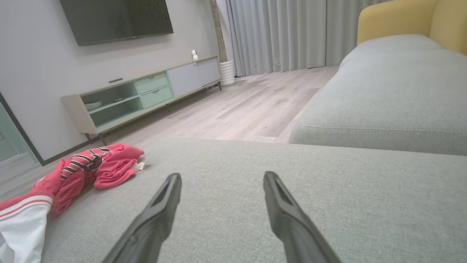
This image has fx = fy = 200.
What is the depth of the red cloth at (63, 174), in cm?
37.9
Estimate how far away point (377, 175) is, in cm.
26.1
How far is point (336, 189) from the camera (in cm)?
25.2
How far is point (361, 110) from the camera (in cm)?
52.1
